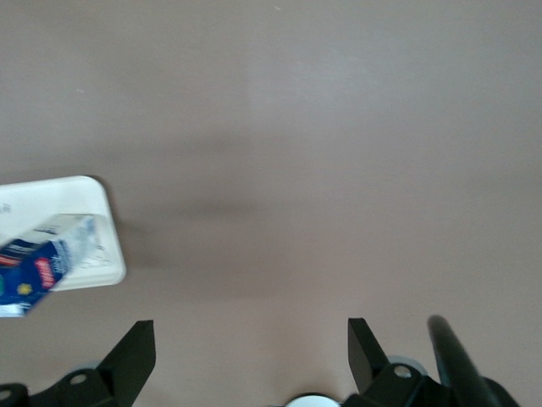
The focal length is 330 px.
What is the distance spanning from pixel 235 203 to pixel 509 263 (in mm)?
555

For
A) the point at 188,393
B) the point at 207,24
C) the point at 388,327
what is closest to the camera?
the point at 207,24

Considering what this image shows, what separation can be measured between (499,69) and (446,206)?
0.246 metres

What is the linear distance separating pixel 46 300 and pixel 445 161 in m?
0.836

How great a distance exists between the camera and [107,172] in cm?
59.7

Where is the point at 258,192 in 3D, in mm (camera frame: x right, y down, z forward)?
(-26, -22, 608)

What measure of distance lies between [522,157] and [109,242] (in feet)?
2.579

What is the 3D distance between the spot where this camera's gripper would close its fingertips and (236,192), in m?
0.455

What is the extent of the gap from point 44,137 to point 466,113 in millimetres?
746

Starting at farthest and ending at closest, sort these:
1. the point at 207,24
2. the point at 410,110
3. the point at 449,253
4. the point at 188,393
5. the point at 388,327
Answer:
the point at 188,393
the point at 388,327
the point at 449,253
the point at 410,110
the point at 207,24

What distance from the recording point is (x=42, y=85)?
55.5cm

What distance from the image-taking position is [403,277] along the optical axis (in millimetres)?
657

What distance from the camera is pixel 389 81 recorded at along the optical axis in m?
0.552

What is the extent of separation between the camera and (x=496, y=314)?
68.2 cm

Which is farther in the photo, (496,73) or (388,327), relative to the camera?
(388,327)

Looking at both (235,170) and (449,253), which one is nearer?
(235,170)

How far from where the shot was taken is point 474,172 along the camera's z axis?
0.596 m

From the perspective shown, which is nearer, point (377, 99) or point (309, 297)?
point (377, 99)

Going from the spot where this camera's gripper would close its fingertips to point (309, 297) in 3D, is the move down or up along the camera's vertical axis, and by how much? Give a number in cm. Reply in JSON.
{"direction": "down", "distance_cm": 12.9}

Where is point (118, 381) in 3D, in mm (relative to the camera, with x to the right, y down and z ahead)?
(-55, 62, 114)

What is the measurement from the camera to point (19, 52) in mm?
540

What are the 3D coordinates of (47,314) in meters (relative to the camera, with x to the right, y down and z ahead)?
(-0.475, 0.230, 0.684)

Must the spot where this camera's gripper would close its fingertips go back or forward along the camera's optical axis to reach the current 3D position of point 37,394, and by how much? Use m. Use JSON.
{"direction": "back", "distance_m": 0.059}

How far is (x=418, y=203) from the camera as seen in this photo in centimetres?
61.3

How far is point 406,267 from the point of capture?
650mm

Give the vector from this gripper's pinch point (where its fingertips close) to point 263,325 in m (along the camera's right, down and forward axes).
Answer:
(-0.009, 0.193, 0.525)

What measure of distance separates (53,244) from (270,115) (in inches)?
15.93
